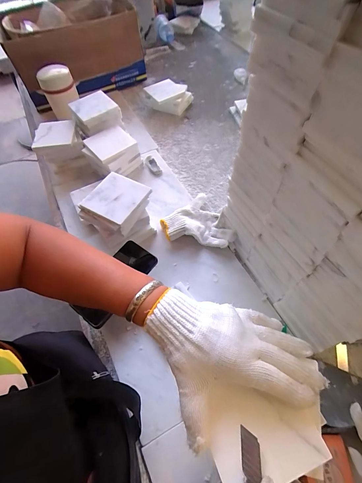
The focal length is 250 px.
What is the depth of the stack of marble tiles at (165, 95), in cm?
83.5
